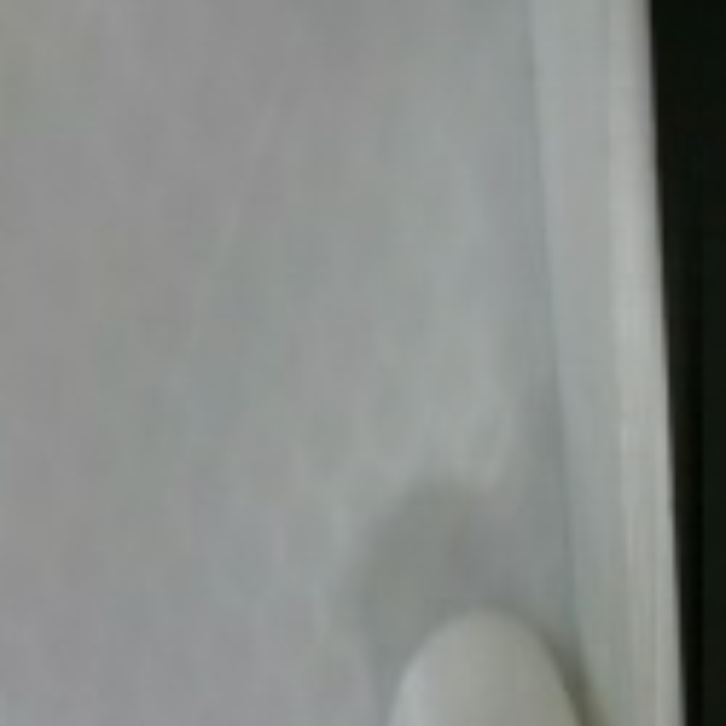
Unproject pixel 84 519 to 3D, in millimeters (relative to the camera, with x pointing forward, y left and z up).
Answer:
(140, 43, -14)

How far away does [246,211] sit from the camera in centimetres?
13.4

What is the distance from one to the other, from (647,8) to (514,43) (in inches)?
0.83

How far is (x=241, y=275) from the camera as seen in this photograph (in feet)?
0.45

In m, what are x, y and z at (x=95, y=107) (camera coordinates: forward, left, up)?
(0.127, 0.038, 0.020)

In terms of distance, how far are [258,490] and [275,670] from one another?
19 mm

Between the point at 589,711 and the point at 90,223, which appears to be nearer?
the point at 90,223

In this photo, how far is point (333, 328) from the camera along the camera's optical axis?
5.52 inches

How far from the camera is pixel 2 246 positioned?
129 mm

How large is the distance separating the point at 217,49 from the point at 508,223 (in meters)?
0.05

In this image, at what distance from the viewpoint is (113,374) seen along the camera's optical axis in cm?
13.5

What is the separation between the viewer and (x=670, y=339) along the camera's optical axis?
0.15 metres

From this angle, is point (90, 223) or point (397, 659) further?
point (397, 659)

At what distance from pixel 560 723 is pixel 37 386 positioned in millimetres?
83

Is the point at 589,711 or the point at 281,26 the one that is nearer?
the point at 281,26

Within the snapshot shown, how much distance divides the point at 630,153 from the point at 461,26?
0.091 ft

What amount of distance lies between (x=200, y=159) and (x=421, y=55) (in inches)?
1.31

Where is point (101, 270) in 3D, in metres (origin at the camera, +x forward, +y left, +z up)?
(0.132, 0.038, 0.008)

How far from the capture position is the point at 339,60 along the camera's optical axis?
13.2 cm

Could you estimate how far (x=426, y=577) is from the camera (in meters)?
0.15

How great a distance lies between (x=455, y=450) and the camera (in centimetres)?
14.8
